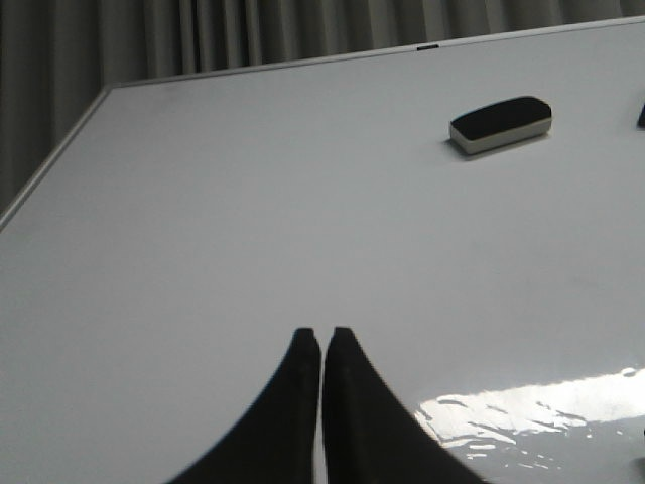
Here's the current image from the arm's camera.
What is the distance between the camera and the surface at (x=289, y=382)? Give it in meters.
Estimated at 0.087 m.

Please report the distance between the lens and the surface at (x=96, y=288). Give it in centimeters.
Close to 49.7 cm.

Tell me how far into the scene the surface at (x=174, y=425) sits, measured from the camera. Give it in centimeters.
Roughly 37.2 cm from the viewpoint.

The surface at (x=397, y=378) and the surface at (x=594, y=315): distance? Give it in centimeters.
Close to 16.4 cm.

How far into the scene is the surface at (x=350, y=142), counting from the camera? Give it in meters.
I'd estimate 0.640 m.

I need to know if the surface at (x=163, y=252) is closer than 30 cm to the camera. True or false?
false

